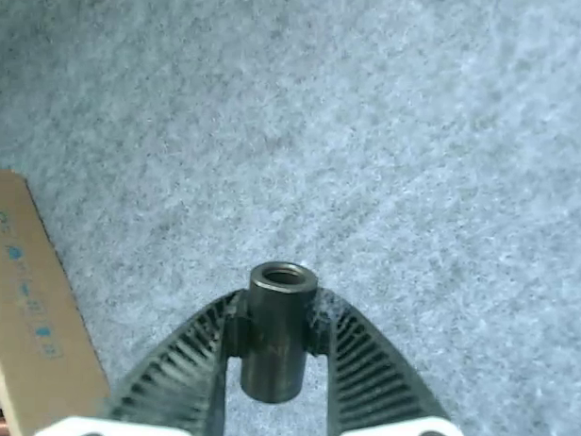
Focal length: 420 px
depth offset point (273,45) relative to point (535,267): 2.3 inches
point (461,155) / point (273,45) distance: 4.2 inches
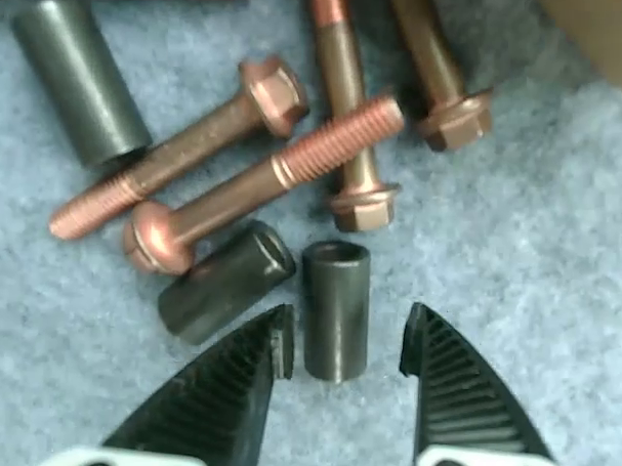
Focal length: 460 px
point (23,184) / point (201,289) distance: 2.2 inches
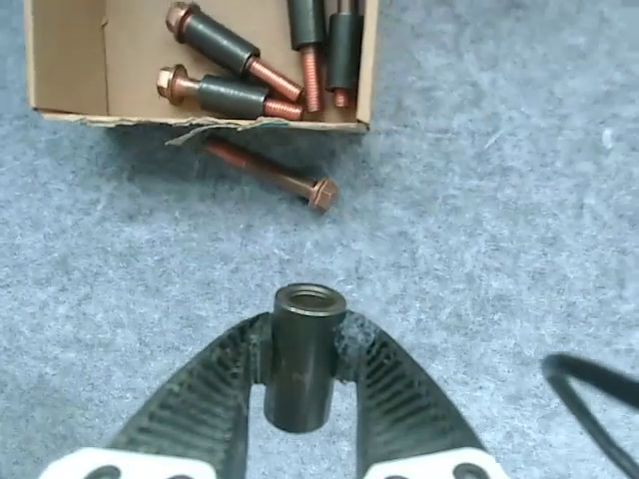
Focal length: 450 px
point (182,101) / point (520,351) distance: 8.8 inches
